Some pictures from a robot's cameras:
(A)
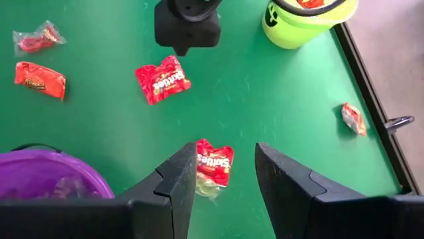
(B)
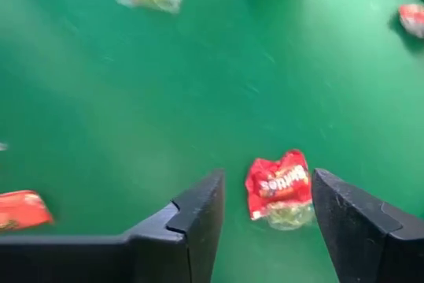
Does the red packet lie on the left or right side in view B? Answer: left
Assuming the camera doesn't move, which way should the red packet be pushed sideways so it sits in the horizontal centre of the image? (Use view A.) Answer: right
